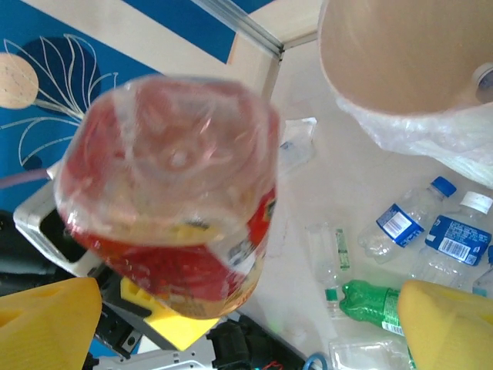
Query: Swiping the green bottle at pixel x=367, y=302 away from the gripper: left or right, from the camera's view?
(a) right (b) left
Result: a
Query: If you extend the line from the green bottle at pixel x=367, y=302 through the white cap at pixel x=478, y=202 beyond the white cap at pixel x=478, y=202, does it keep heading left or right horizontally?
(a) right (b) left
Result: a
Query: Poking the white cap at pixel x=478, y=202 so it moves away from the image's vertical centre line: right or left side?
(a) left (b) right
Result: a
